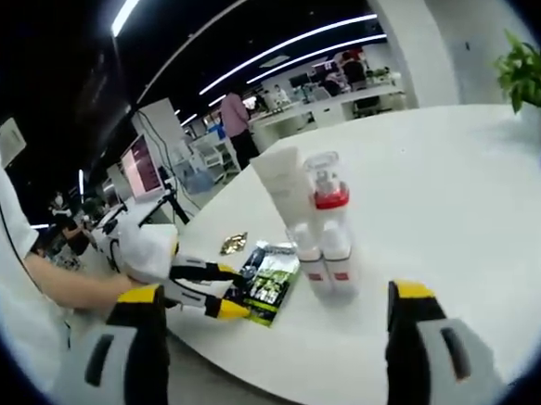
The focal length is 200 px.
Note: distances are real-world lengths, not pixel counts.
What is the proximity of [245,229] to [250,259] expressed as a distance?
123 millimetres

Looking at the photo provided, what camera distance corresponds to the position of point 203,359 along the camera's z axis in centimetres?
20.7

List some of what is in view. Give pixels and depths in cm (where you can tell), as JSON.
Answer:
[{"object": "sachet", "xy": [268, 284], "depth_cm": 28.9}, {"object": "red-collared bottle", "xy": [328, 200], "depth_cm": 19.5}, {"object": "tube", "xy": [282, 186], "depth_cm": 21.2}, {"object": "table", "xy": [444, 191]}, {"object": "gold packet", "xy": [233, 244], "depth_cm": 43.5}]

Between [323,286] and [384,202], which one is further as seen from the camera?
[384,202]

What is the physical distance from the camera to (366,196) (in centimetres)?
37.3

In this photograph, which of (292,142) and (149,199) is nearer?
(149,199)

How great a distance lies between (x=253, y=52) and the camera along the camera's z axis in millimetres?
3704

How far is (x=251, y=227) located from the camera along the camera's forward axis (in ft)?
1.528

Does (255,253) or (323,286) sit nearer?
(323,286)

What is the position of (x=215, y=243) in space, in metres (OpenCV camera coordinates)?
(-0.139, 0.104, 0.473)

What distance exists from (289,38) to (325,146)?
443.7cm

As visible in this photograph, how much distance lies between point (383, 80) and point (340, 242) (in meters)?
5.180

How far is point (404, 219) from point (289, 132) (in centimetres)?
329.9

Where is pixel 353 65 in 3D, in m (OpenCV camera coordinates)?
(1.668, -2.808, 2.977)

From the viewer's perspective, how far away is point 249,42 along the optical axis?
3.204 metres

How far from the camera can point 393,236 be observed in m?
0.256

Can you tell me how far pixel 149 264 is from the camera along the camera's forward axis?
19.2 centimetres

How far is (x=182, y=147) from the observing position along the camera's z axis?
377.6 centimetres
